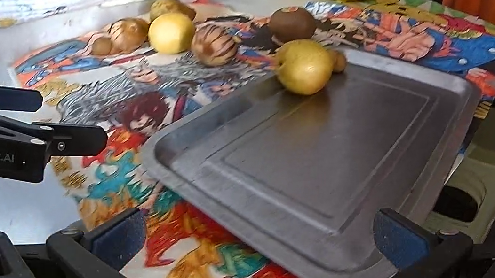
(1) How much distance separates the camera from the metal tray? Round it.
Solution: 10 inches.
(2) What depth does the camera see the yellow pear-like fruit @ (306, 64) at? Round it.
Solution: 13 inches.
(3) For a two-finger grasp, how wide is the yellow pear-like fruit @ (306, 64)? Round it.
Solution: 2 inches.
